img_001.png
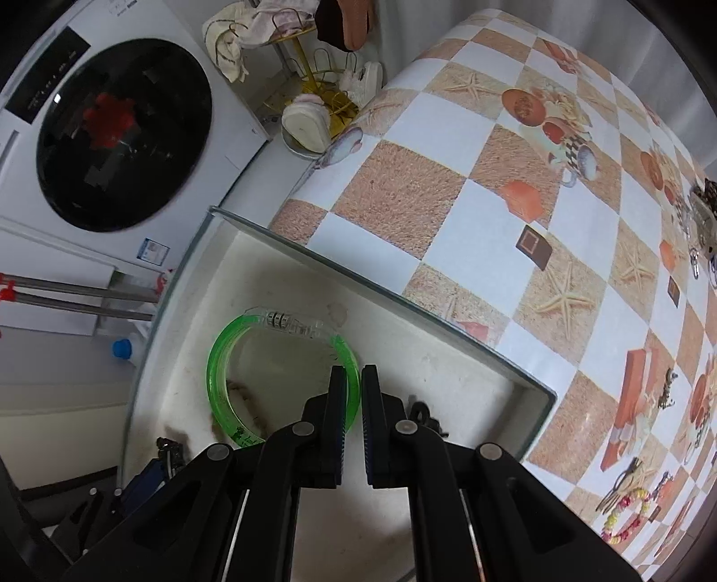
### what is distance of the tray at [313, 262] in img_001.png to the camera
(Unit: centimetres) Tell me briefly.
Close to 13.8 cm.

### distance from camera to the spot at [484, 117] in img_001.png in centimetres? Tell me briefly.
About 15.5 cm.

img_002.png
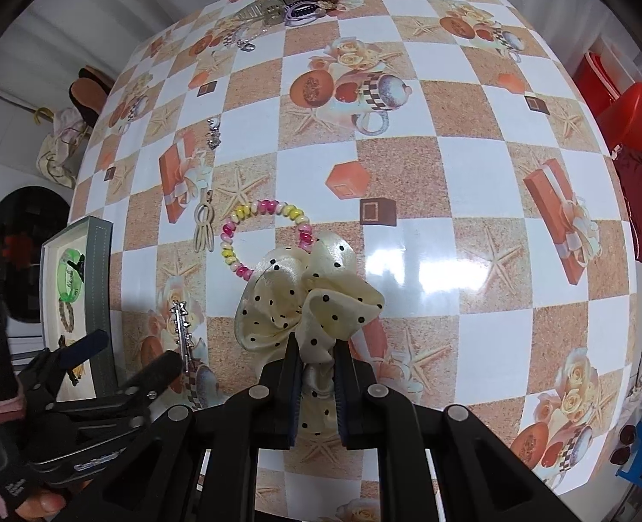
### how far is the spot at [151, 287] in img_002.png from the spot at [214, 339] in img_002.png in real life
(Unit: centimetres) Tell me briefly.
Looks like 8.9 cm.

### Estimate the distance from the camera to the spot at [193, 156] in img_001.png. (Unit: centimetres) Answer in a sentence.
It's 59.5 cm away.

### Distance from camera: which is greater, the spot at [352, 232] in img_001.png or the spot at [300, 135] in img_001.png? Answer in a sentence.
The spot at [300, 135] in img_001.png is further away.

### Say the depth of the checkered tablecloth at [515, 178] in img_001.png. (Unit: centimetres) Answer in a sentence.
I'd say 14.7 cm.

